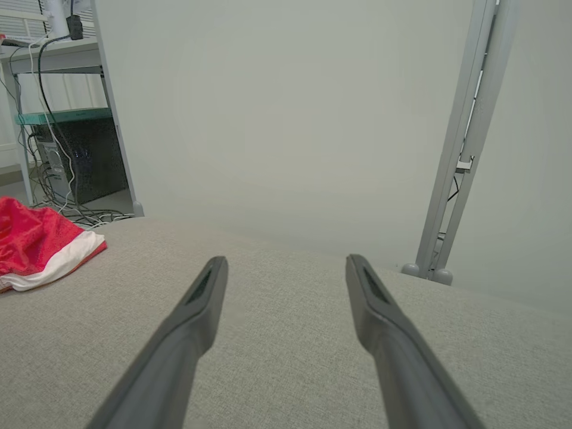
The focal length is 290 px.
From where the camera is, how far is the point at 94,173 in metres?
1.481

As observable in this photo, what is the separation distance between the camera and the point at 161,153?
94.6cm

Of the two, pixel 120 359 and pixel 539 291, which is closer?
pixel 120 359

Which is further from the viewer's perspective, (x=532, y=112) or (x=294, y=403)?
(x=532, y=112)

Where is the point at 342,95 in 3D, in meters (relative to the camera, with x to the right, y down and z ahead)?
(0.123, -0.263, 0.652)

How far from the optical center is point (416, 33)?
1.827 ft

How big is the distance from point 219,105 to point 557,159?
2.466 feet

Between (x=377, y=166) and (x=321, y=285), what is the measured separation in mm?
378

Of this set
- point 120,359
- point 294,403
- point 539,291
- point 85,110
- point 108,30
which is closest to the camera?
point 294,403

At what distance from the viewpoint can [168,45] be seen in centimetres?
79.3

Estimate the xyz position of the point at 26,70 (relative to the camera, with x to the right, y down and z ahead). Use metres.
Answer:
(-1.036, -0.578, 1.115)

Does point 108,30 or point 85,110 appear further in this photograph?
point 85,110

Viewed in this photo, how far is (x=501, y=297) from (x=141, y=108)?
1101 millimetres

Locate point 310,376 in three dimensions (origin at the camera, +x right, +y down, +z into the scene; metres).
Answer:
(0.021, 0.144, 0.261)

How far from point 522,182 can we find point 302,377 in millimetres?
579

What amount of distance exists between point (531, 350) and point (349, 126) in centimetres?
51.2

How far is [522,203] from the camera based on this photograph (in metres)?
0.581

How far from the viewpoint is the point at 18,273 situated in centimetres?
36.1

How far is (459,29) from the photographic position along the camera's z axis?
0.528 meters

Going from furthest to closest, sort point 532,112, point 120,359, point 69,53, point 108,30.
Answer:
point 69,53 → point 108,30 → point 532,112 → point 120,359

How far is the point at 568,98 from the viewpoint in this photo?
496mm

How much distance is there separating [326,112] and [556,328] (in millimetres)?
549

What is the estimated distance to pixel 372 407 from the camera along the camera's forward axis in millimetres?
236
